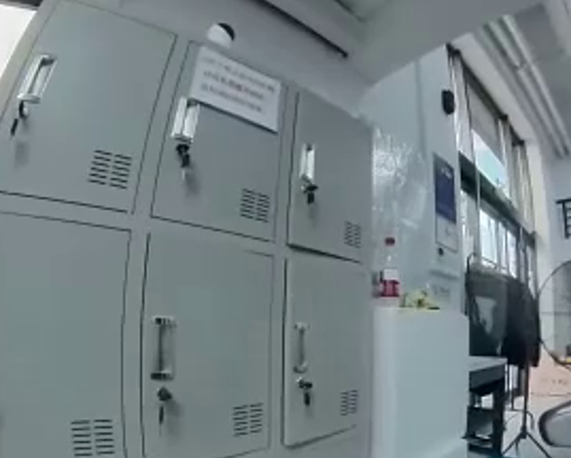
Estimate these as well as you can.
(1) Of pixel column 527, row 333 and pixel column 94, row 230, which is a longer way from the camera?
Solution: pixel column 527, row 333
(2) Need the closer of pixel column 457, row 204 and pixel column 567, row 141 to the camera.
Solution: pixel column 457, row 204
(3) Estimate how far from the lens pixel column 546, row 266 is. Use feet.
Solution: 14.0
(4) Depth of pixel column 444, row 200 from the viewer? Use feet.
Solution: 6.9
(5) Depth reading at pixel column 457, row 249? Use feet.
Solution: 6.9
